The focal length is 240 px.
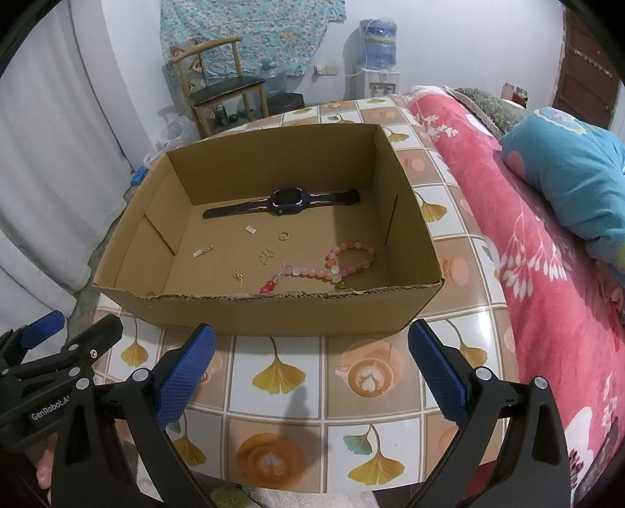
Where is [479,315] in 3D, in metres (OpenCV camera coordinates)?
(0.188, 0.063, 0.213)

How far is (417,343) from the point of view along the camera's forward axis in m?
0.094

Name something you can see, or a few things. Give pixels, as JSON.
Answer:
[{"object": "turquoise pillow", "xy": [566, 176]}, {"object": "pink floral bedspread", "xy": [547, 273]}]

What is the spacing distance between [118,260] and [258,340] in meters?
0.175

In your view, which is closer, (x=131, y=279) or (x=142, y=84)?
(x=131, y=279)

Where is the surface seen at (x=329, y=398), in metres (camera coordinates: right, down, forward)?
(0.018, 0.132, 0.200)

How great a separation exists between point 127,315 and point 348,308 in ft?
0.995

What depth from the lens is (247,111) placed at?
1379 millimetres

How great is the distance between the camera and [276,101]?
1.312m

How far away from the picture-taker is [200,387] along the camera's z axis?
210 millimetres

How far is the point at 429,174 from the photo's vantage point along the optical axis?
0.333 m

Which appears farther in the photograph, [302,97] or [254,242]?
[302,97]

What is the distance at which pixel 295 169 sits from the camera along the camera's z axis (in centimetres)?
31.4

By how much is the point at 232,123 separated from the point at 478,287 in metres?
1.904

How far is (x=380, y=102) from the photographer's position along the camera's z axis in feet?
1.630

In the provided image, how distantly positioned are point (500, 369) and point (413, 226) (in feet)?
0.616

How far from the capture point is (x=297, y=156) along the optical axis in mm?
297

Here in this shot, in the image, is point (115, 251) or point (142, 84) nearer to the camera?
point (115, 251)
